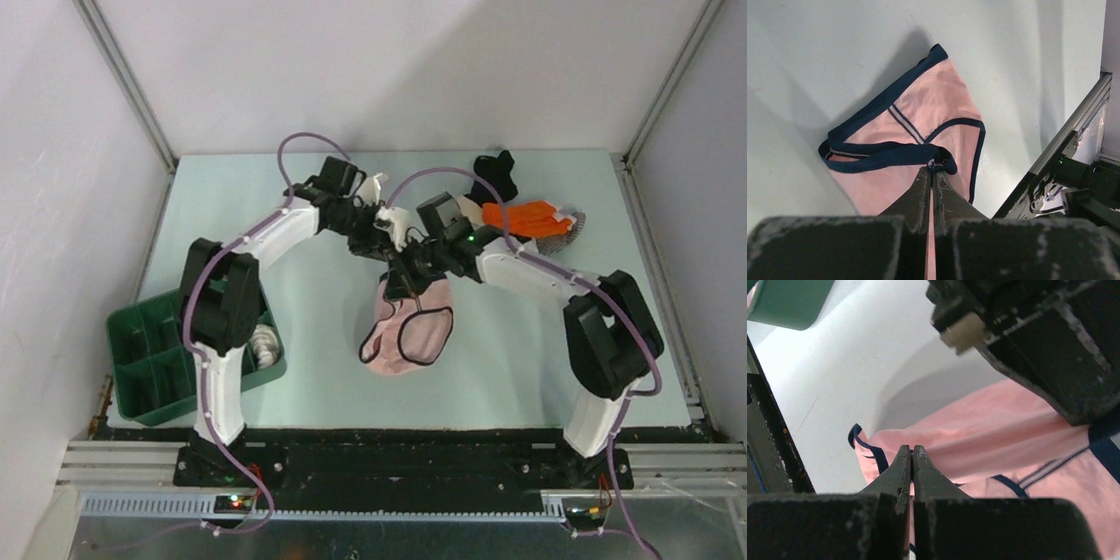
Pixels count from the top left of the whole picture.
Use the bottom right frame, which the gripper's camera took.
Input: From the camera, how far is the surface at x=888, y=342?
Output: 26.7 centimeters.
Input: The surface at x=791, y=349 and the surface at x=936, y=385: which one is nearer to the camera?
Output: The surface at x=936, y=385.
Input: What's the range from the camera to the surface at x=767, y=489?
Output: 35.1 centimeters.
Input: Along the viewing direction, how far away is the surface at x=1004, y=379?
Output: 23.0 centimeters.
Input: Which one is more distant from the lens: the surface at x=882, y=401 or the surface at x=1079, y=345?
Output: The surface at x=882, y=401.
